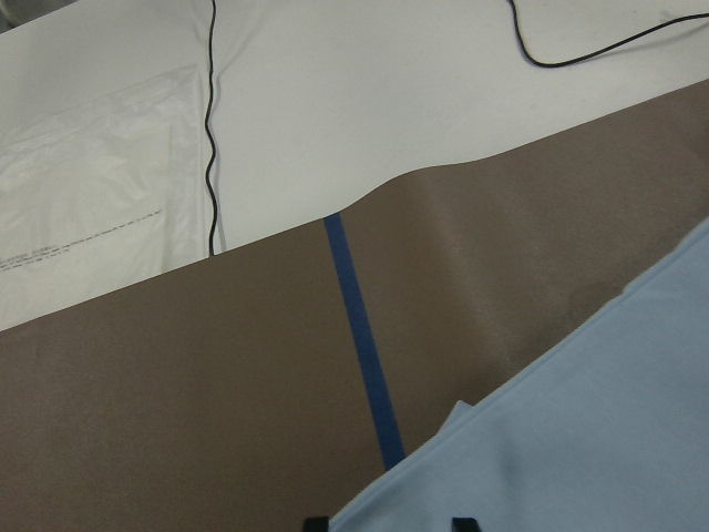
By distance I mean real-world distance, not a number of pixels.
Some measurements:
* **d(pixel <55, 303>, pixel <165, 428>):** 28.4 centimeters
* **pixel <432, 74> or pixel <165, 428> in front:** Pixel <165, 428>
* **pixel <232, 53> depth value:** 61.3 centimeters
* **pixel <365, 159> camera range:** 47.2 centimeters
* **measured distance pixel <115, 268> to pixel <432, 74>:** 35.5 centimeters
